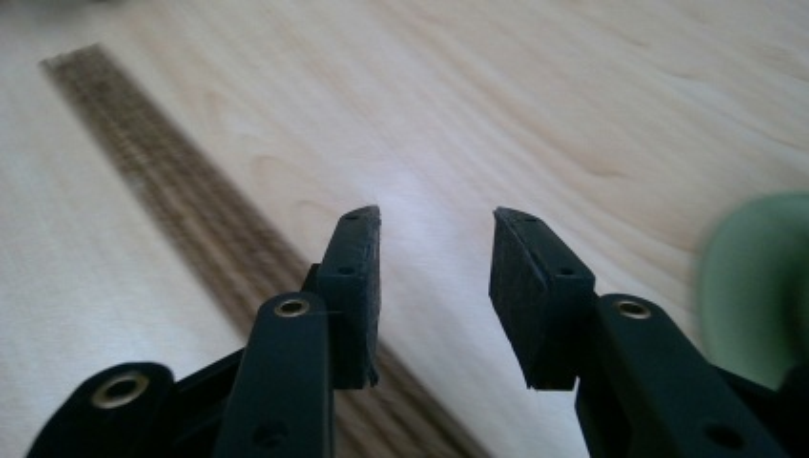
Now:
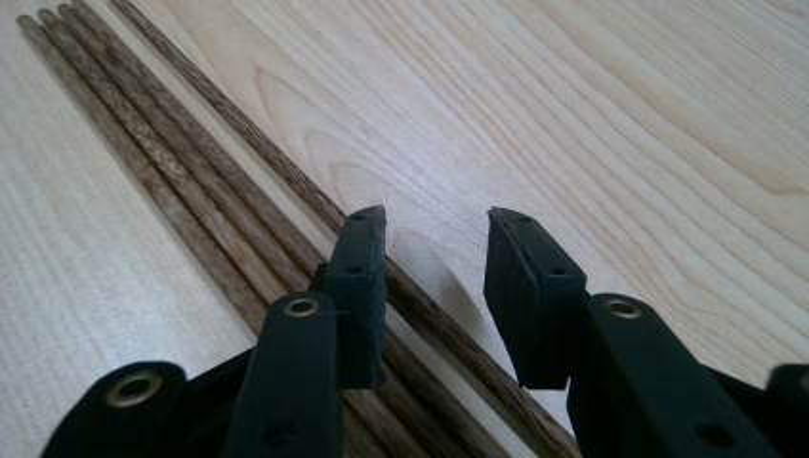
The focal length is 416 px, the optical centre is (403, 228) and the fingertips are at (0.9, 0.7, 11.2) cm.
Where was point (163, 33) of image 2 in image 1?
[143, 69]
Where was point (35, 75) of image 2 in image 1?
[47, 101]
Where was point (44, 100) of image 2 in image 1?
[54, 117]
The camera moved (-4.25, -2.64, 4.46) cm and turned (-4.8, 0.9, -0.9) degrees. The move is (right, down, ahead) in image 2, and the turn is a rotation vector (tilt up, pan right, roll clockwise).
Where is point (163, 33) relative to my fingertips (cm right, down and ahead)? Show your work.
Same point in image 1: (143, 69)
Lens distortion: small
Without the rotation = (143, 69) rotated by (4.8, -0.9, 0.9) degrees = (127, 21)
Disparity in x = 127 − 163 = -36 px
Pixels from centre = 127 − 403 = -276 px
Depth = (focal length × move right − pixels from centre × move ahead) ÷ disparity = (416 × (-4.25) − (-276) × 4.46) ÷ (-36) = (-1768 − (-1230.96)) ÷ (-36) = -537.04 ÷ (-36) = 14.9 cm
Right of the camera ≈ -8.7 cm
Down from the camera ≈ -7.1 cm
From the fingertips = (right, down, depth) − fingertips = (-8.7, -7.1, 14.9) − (0.9, 0.7, 11.2) = (-9.6, -7.8, 3.7) cm
Is that point where the fingertips would close? no
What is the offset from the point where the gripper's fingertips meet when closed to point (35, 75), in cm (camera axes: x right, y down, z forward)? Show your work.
Same point in image 1: (47, 101)
Lens distortion: small, but the point shifts too little to triangulate reliably
Estimated depth ≈ 13.0 cm
Right of the camera = (x − centre x) × depth ÷ focal length = (35 − 403) × 13.0 ÷ 416 = -11.5 cm
Down from the camera = (y − centre y) × depth ÷ focal length = (75 − 228) × 13.0 ÷ 416 = -4.8 cm
From the fingertips = (right, down, depth) − fingertips = (-11.5, -4.8, 13.0) − (0.9, 0.7, 11.2) = (-12.4, -5.5, 1.8) cm
Is that point where the fingertips would close? no
